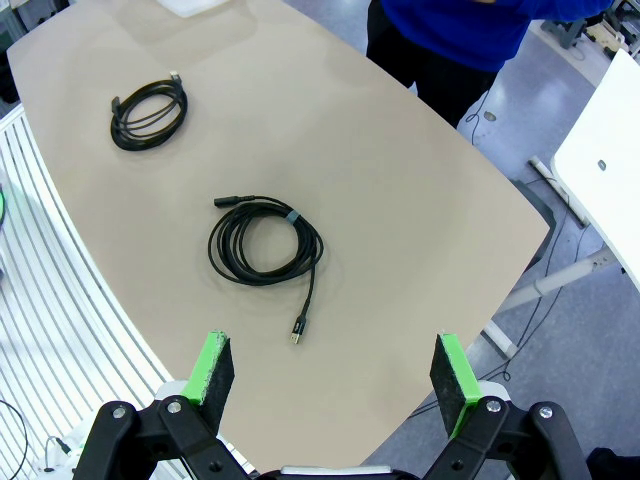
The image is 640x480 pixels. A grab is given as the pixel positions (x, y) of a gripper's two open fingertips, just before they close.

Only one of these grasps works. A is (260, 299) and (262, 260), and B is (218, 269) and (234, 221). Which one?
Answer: A

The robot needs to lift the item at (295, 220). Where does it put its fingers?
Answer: [[200, 246], [252, 243]]

